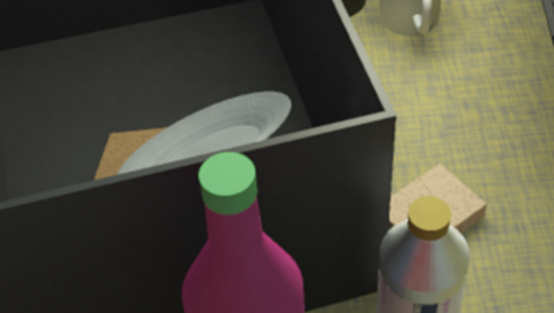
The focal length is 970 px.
Question: I need to know which is nearer the camera, the plate near x=214, y=130 or the bottle near x=421, y=286.
A: the plate
B: the bottle
Answer: B

Question: What's the depth of the point at x=103, y=121 in this frame?
A: 96.2 cm
B: 45.7 cm
C: 21.7 cm
Answer: A

Question: Give an estimate of the distance between the point at x=311, y=150 and the plate near x=214, y=130.
A: 13.3 cm
B: 20.4 cm
C: 31.2 cm
D: 47.8 cm
Answer: B

Question: Give me the range from the camera to the point at x=306, y=301.
A: 122.5 cm
B: 80.2 cm
C: 52.5 cm
D: 34.4 cm
Answer: B

Question: How far back from the lens is the point at x=142, y=32?
A: 53.2 cm
B: 27.2 cm
C: 13.9 cm
D: 104.2 cm
Answer: D

Question: What depth would a depth sensor at the camera report for the point at x=131, y=92?
A: 31.1 cm
B: 98.5 cm
C: 67.1 cm
D: 45.7 cm
Answer: B

